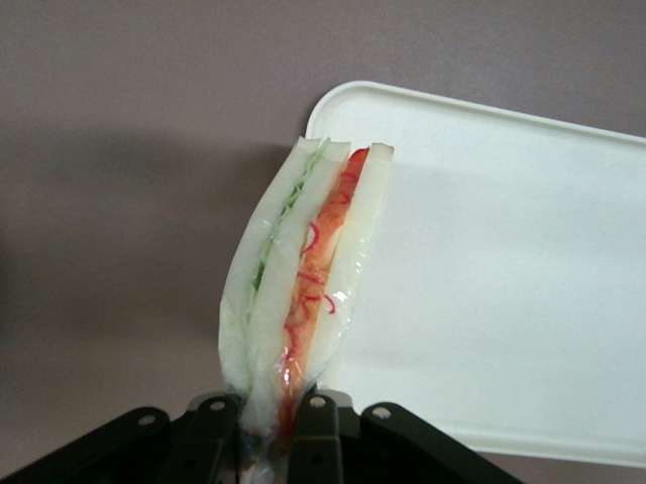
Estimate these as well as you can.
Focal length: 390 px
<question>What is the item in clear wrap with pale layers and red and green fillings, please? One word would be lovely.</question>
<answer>Sandwich</answer>
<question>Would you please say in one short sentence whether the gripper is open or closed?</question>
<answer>The gripper is closed on the wrapped item.</answer>
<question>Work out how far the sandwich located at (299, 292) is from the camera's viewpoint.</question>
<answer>0.131 m</answer>
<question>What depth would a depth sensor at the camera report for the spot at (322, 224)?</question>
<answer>0.142 m</answer>
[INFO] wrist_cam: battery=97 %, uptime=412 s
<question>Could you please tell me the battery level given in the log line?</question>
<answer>It is 97 %.</answer>
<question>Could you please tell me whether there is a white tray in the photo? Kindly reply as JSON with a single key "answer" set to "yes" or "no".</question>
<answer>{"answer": "yes"}</answer>
